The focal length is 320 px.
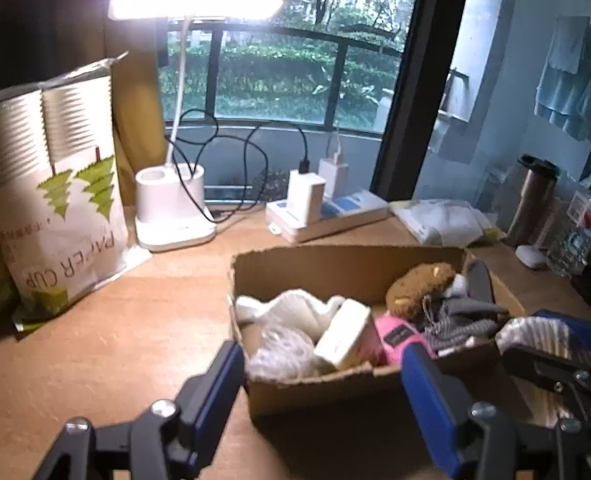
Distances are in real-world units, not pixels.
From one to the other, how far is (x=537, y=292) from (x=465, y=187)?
6.886ft

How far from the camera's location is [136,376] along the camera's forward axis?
21.9 centimetres

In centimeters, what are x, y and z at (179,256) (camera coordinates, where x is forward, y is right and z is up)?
(36.0, -13.9, -1.7)

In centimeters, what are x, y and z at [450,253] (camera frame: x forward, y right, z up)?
(32.4, 17.3, -1.2)

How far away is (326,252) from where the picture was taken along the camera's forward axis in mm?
290

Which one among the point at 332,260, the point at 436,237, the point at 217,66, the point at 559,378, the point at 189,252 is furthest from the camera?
the point at 217,66

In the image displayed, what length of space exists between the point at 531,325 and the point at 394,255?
18.2 centimetres

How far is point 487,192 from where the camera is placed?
214.6cm

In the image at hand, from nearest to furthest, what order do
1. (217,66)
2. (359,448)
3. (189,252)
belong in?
(359,448), (189,252), (217,66)

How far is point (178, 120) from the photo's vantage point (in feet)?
1.172

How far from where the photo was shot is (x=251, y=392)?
176 mm

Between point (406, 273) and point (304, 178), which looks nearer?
point (406, 273)

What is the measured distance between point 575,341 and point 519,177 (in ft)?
1.435

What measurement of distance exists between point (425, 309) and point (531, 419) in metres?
0.165

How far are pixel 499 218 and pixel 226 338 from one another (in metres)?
0.523

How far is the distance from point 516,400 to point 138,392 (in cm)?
34.9

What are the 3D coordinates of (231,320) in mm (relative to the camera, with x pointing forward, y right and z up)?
(200, -42, -52)

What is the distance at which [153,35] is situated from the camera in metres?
0.298

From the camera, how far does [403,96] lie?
0.544 metres

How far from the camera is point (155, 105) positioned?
35.3 centimetres

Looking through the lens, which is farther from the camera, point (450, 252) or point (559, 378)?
point (450, 252)

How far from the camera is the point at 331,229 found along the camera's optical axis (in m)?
0.439

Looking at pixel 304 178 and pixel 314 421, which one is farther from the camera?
pixel 304 178
